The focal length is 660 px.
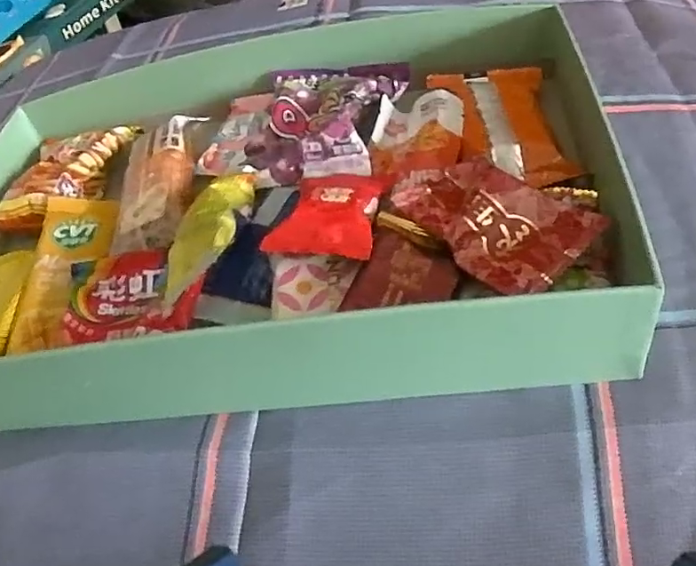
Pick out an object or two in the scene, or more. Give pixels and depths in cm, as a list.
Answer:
- snacks (294, 227): 29.9 cm

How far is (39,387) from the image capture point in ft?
0.92

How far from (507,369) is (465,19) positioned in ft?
0.79

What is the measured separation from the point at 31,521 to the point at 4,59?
0.79 m

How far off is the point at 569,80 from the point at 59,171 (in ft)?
1.02

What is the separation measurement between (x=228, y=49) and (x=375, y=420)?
272 mm

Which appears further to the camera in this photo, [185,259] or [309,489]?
[185,259]

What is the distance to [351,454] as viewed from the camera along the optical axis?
0.858ft

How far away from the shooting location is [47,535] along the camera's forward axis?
26.7cm

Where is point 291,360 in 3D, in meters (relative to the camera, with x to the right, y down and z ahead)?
(-0.022, 0.030, 0.256)

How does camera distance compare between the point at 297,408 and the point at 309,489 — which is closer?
the point at 309,489

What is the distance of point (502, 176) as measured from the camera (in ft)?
0.97

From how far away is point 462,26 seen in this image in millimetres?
390

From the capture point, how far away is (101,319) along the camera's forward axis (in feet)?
1.03

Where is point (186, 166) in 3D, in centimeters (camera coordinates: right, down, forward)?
(-9.5, -7.0, 37.8)

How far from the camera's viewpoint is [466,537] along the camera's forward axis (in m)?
0.23

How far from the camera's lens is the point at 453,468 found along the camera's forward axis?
24.8cm

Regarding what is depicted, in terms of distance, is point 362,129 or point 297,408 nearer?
point 297,408
